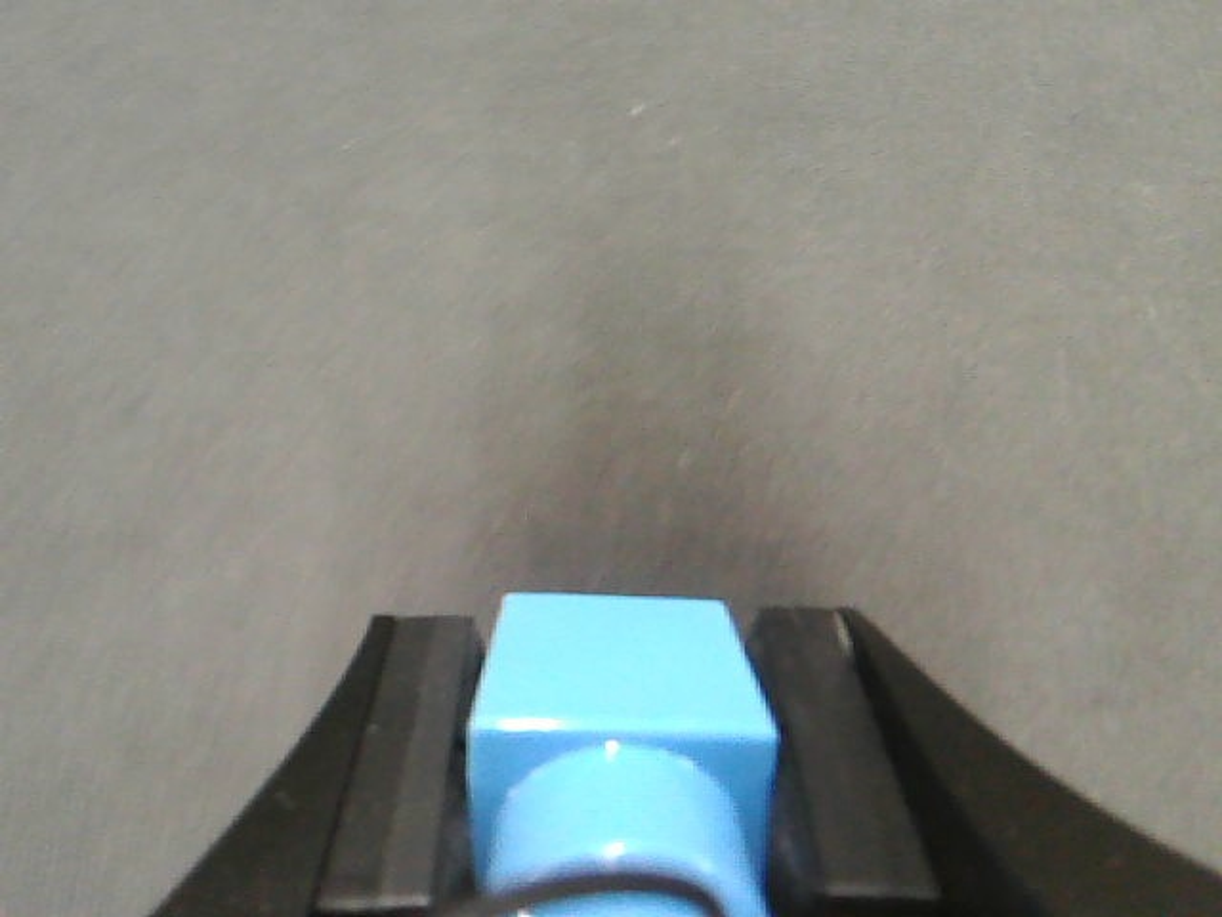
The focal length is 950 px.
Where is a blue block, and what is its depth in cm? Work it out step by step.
Pixel: (617, 702)
Endpoints: (467, 732), (773, 762)
Apparent span = sqrt((773 - 467)**2 + (762 - 732)**2) = 307 px
Real span ~ 2.8 cm
Depth = focal length * real span / apparent span = 950 * 2.8 / 307 = 8.7 cm
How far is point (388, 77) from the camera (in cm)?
31.6
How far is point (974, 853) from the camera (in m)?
0.071
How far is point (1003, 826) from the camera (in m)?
0.072
